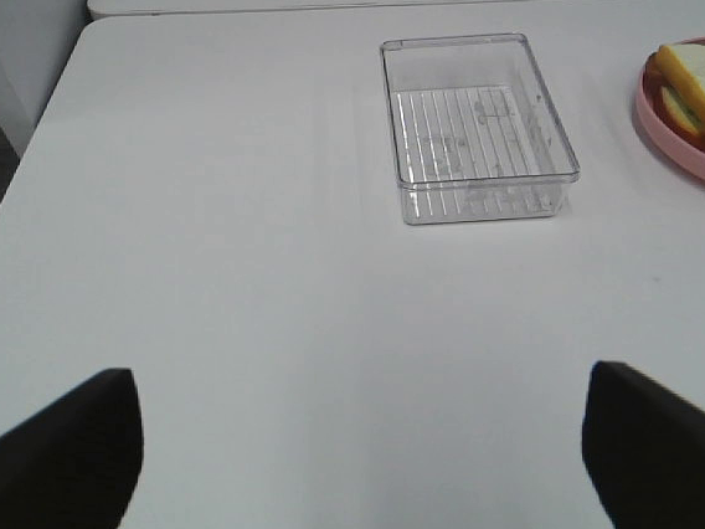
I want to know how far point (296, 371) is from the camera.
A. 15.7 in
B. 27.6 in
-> A. 15.7 in
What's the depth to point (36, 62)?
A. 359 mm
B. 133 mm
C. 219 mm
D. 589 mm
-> D. 589 mm
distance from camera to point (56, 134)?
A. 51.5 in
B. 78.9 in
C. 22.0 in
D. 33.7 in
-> C. 22.0 in
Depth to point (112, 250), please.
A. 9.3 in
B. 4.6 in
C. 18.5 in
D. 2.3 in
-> C. 18.5 in
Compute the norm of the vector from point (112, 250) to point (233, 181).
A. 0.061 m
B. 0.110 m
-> B. 0.110 m
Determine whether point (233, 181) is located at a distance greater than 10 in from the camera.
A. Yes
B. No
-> A. Yes
